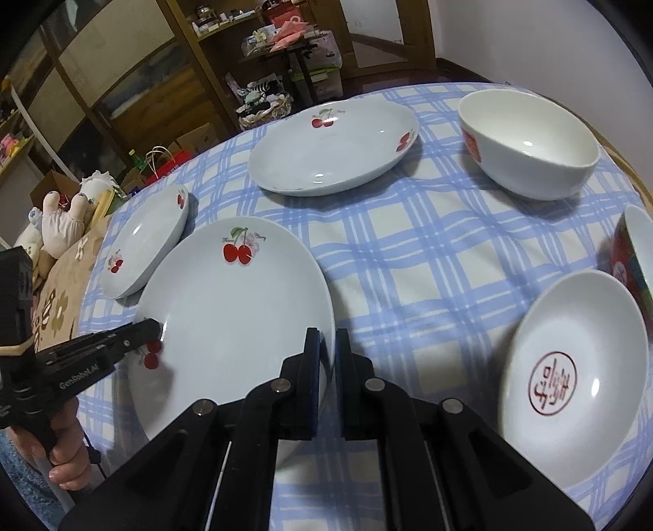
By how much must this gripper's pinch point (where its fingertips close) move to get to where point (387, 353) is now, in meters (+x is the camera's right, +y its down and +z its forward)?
(0.036, 0.013, 0.012)

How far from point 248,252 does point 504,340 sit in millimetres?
185

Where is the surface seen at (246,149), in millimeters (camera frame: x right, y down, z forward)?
(-110, -166, 306)

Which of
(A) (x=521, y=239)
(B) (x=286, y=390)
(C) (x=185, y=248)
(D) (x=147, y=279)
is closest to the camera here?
(B) (x=286, y=390)

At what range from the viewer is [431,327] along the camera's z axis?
14.0 centimetres

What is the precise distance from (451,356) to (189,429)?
0.445ft

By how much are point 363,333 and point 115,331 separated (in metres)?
0.19

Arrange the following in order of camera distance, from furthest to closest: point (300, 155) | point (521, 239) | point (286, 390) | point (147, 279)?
point (300, 155) > point (147, 279) > point (521, 239) > point (286, 390)

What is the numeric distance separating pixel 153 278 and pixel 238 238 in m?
0.09

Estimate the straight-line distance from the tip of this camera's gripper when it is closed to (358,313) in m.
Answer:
0.04

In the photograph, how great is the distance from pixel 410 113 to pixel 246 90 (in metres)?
1.25

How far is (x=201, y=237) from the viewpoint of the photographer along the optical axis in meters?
0.19

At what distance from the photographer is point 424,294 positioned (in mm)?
151

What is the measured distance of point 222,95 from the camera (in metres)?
0.94

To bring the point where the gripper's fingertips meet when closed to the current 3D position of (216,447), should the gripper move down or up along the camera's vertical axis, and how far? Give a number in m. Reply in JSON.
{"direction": "down", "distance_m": 0.017}

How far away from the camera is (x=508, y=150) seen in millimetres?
120

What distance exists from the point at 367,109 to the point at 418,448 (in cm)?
33.2

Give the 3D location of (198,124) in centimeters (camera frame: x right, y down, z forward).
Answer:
(-68.0, -77.7, 105.0)

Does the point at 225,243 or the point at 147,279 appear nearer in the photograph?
the point at 225,243

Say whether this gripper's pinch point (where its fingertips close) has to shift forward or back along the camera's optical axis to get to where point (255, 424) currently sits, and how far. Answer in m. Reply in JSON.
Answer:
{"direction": "back", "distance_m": 0.070}

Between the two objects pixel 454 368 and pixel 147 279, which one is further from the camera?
pixel 147 279

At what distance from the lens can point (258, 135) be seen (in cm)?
31.7

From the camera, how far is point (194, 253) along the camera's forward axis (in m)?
0.19

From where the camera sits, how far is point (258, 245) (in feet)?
0.57

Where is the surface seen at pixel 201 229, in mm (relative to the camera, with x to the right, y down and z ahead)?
(-102, -33, 186)

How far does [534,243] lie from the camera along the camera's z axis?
0.14 meters

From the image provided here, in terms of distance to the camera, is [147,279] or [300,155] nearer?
[147,279]
